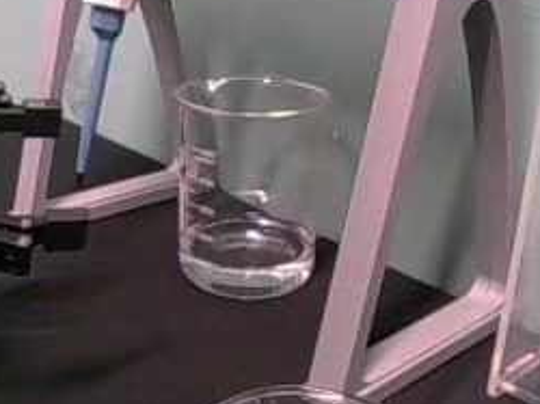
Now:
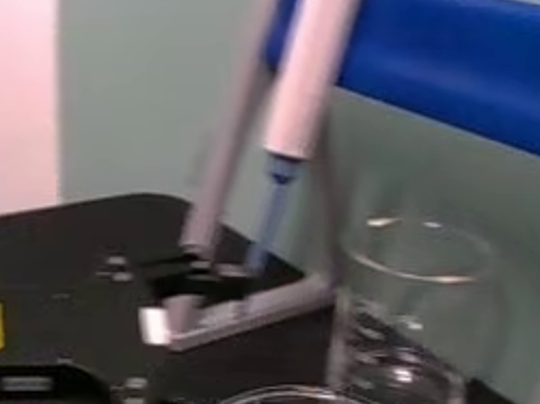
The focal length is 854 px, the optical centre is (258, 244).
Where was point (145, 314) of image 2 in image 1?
out of view
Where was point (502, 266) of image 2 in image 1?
[347, 122]
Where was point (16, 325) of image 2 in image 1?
out of view
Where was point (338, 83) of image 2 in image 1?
out of view
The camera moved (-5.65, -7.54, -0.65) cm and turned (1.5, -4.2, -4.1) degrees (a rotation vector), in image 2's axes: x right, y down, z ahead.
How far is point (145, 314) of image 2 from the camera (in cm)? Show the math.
Same point in image 1: out of view, so can't triangulate
Estimated depth ≈ 37.4 cm
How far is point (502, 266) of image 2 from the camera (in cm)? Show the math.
Same point in image 1: (347, 122)
Lens distortion: small
Without the rotation = (347, 122) rotated by (-1.5, 4.2, 4.1) degrees = (418, 153)
Parallax in y = 153 - 266 = -113 px
Pixels from centre = 153 - 244 = -91 px
Depth = (focal length × move down - pixels from centre × move ahead) / parallax = (854 × (-7.54) - (-91) × (-0.65)) / (-113) = (-6439.16 - 59.15) / (-113) = -6498.31 / (-113) = 57.5 cm
